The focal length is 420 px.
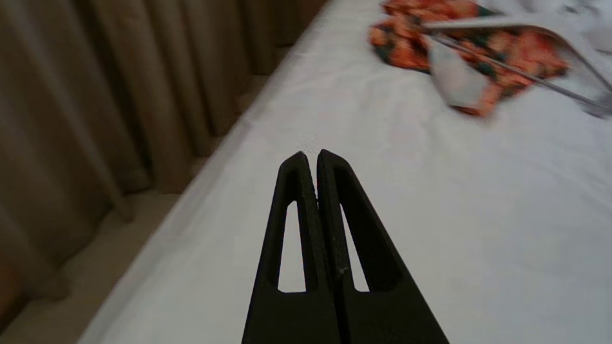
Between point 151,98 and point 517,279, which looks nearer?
point 517,279

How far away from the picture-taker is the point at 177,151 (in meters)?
1.354

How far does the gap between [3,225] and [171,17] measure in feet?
2.420

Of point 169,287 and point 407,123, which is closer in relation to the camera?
point 169,287

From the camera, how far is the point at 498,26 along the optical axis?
888 millimetres

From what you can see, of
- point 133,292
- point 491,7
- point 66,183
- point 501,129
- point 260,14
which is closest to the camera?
point 133,292

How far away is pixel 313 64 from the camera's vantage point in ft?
3.031

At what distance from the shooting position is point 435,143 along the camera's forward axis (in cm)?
71.9

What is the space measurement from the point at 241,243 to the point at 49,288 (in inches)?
32.45

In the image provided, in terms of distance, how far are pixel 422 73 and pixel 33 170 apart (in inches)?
38.73

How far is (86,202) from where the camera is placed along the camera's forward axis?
1.250 m

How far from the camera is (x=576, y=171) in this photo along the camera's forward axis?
2.157 feet

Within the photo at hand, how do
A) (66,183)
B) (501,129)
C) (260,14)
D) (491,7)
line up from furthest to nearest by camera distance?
(260,14), (66,183), (491,7), (501,129)

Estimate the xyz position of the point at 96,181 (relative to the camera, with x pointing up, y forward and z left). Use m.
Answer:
(-0.030, 1.239, 0.641)

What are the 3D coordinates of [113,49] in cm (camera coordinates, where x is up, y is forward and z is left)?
(34.2, 114.0, 53.7)

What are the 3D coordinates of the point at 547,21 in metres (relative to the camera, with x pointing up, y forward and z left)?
(0.289, 0.846, -0.464)

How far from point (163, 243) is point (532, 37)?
2.603 ft

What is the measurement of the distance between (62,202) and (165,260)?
0.797 metres

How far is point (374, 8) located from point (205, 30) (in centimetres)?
60.4

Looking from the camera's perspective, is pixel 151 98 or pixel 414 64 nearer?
pixel 414 64

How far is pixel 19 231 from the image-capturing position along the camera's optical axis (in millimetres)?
988

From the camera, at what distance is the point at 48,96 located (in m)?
1.037

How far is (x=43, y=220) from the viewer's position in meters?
1.115
